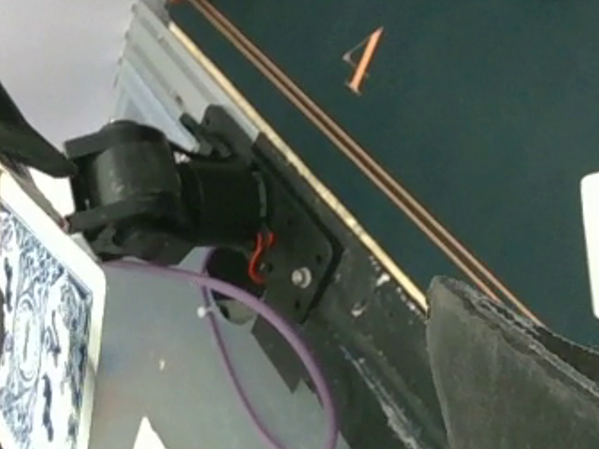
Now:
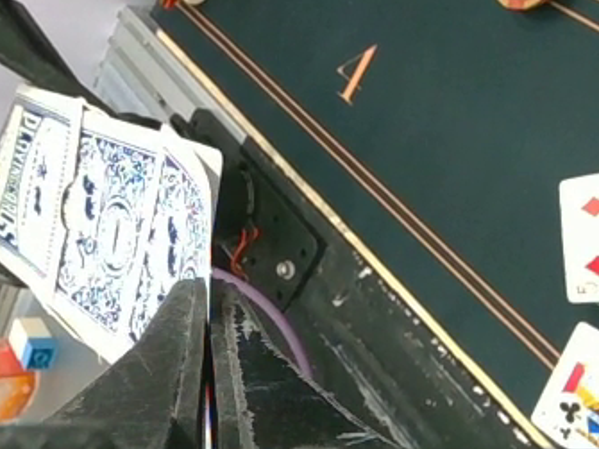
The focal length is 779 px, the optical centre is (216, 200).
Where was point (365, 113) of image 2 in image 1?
[374, 103]
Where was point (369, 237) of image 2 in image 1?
[385, 240]
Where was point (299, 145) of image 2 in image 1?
[310, 141]
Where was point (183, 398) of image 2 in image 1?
on the gripper
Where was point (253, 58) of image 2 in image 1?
[260, 48]
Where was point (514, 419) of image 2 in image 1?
hidden
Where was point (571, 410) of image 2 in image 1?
out of view
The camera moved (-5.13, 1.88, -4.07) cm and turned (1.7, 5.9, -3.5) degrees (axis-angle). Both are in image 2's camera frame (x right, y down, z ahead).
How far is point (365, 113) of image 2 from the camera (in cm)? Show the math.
Same point in image 1: (374, 103)
Lens distortion: small
Without the rotation = (374, 103) rotated by (-1.7, -5.9, 3.5) degrees = (296, 135)
Disparity in x = 296 - 365 = -69 px
Pixels from centre = 296 - 216 = 80 px
Depth = (focal length * move right - pixels from centre * move ahead) / disparity = (779 * (-5.13) - 80 * (-4.07)) / (-69) = (-3996.27 - (-325.6)) / (-69) = -3670.67 / (-69) = 53.2 cm
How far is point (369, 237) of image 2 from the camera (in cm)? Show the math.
Same point in image 1: (385, 240)
Lens distortion: small
Without the rotation = (385, 240) rotated by (-1.7, -5.9, 3.5) degrees = (299, 270)
Disparity in x = 299 - 369 = -70 px
Pixels from centre = 299 - 216 = 83 px
Depth = (focal length * move right - pixels from centre * move ahead) / disparity = (779 * (-5.13) - 83 * (-4.07)) / (-70) = (-3996.27 - (-337.81)) / (-70) = -3658.46 / (-70) = 52.3 cm
